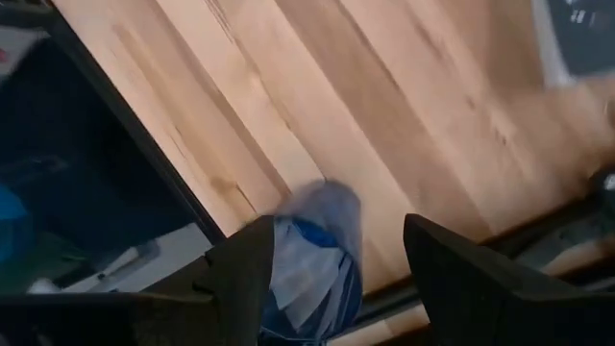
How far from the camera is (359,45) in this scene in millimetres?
245

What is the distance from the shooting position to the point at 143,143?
324 millimetres

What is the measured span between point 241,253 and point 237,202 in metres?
0.247

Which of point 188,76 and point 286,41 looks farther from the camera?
point 188,76

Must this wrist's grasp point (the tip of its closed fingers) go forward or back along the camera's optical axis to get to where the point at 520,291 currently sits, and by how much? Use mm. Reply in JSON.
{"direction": "back", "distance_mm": 52}

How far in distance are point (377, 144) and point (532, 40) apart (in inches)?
5.11

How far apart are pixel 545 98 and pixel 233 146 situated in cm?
25.7

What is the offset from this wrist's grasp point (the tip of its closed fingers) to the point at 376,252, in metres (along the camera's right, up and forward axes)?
(0.047, -0.056, 0.181)

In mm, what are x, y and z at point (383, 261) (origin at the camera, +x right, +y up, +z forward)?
(65, -83, 291)

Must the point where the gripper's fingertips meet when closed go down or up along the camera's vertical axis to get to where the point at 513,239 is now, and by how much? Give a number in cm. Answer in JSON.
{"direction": "down", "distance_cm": 3.6}

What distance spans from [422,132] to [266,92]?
137 millimetres

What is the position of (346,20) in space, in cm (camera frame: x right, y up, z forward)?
(2.5, 11.8, 24.2)

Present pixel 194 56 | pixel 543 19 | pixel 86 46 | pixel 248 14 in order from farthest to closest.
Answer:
pixel 86 46 > pixel 194 56 > pixel 248 14 > pixel 543 19

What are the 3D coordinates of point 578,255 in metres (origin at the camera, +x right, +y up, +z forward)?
(0.200, -0.063, 0.233)

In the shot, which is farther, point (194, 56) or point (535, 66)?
point (194, 56)

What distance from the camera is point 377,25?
23.7 centimetres

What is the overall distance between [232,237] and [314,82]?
0.660 ft

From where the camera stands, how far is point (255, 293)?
8.2cm

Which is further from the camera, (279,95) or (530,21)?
(279,95)

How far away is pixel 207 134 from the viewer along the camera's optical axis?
30.2 centimetres

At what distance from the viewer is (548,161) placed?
0.233 metres

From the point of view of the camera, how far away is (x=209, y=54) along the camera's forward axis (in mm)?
279

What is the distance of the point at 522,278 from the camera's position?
0.062 meters

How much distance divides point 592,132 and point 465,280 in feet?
0.754

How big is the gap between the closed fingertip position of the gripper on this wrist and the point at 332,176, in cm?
17.3

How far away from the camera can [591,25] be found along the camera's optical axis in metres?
0.204

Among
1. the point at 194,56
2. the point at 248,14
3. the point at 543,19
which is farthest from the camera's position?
the point at 194,56
